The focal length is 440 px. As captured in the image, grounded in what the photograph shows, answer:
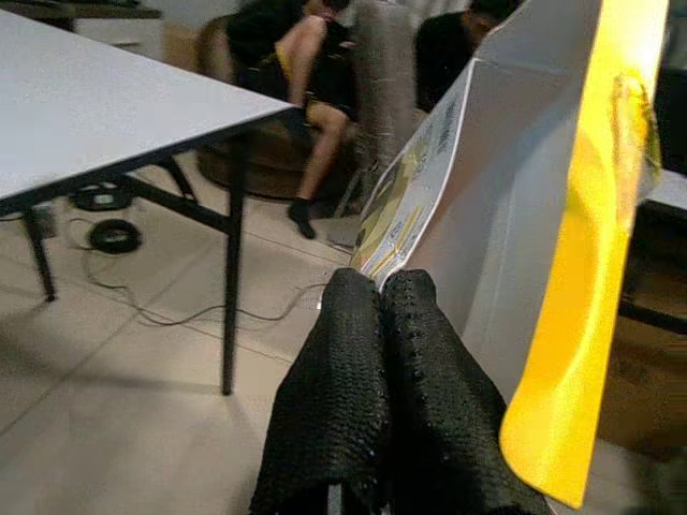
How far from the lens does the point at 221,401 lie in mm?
1015

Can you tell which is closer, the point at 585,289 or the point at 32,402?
the point at 585,289

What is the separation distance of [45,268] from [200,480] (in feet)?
2.21

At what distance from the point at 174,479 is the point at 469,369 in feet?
3.19

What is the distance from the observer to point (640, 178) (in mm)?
69

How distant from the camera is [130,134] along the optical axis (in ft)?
1.50

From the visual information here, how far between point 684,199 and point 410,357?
2.764 ft

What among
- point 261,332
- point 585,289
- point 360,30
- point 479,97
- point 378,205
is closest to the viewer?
point 585,289

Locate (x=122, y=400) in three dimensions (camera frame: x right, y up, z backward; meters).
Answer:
(-0.494, -0.327, -0.960)

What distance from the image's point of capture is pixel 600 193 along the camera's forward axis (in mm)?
68

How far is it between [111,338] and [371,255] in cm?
115.2

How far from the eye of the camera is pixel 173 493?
839mm

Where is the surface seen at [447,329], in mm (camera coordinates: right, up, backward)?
(17, -13, -73)

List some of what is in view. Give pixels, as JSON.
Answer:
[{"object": "bag", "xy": [536, 214]}]

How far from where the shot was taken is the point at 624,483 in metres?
1.05

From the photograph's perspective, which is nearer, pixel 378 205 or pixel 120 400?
pixel 378 205

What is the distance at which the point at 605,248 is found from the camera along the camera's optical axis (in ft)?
0.21

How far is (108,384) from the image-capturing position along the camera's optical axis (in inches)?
38.72
